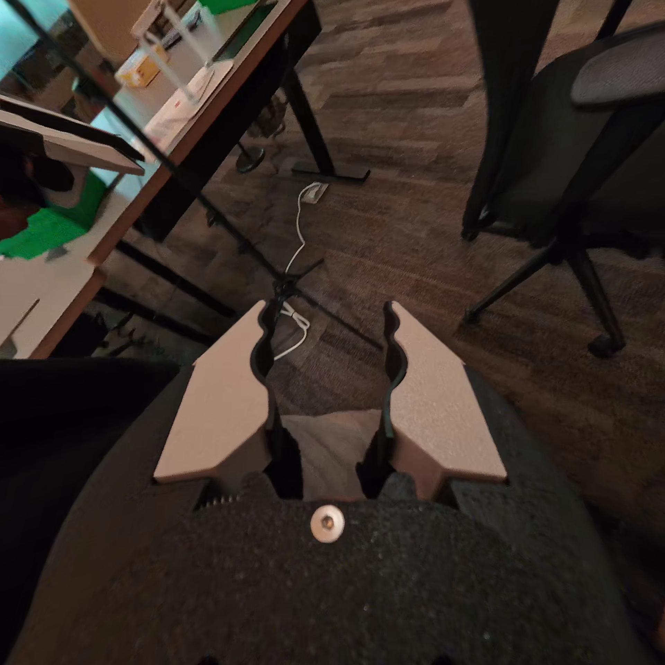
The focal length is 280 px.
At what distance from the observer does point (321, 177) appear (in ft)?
5.631

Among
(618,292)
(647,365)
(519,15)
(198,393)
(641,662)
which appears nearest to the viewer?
(641,662)

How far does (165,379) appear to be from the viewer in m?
0.335

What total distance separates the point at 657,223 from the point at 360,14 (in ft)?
10.086

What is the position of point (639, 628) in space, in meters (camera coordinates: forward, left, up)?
(0.650, -0.715, -0.689)

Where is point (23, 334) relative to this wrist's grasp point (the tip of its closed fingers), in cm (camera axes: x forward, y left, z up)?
(56.2, 79.2, -2.0)

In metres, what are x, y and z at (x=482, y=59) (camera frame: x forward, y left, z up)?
(0.400, -0.215, 0.392)

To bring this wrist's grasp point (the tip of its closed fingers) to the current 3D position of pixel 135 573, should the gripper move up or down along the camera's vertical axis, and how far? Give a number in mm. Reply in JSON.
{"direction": "down", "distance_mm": 53}

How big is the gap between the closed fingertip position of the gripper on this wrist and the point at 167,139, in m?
0.911

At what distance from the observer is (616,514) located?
737mm

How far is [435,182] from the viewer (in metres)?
1.374

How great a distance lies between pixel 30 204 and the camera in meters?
0.231

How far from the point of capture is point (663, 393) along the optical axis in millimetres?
791

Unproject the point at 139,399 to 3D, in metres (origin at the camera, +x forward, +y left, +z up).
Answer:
(0.283, 0.196, -0.068)

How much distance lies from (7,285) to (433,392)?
1.340m

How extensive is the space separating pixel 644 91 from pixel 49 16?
3.578 metres

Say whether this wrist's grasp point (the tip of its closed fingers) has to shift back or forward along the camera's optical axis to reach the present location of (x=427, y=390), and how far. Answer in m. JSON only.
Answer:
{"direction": "back", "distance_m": 0.070}

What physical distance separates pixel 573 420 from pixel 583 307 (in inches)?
15.10

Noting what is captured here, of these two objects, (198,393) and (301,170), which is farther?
(301,170)

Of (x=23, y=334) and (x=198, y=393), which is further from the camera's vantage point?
(x=23, y=334)

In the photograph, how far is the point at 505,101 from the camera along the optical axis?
0.439m

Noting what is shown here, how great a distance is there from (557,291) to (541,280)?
0.063 m

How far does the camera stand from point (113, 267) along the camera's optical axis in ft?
7.365

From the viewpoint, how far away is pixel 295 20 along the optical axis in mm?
869

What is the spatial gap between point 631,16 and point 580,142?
5.320 ft

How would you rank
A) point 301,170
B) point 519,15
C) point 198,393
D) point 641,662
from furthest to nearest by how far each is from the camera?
point 301,170
point 519,15
point 198,393
point 641,662

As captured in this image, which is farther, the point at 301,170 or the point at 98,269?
the point at 301,170
